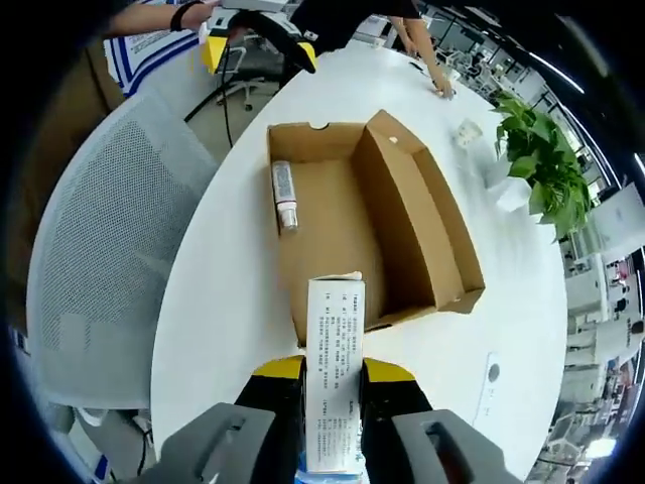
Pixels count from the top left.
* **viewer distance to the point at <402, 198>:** 10.1 in
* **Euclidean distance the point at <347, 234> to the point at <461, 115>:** 31.6 in
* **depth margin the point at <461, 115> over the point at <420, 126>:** 5.1 in
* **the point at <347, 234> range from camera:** 12.4 in
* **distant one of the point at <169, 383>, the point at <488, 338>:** the point at <488, 338>
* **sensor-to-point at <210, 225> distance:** 11.0 in
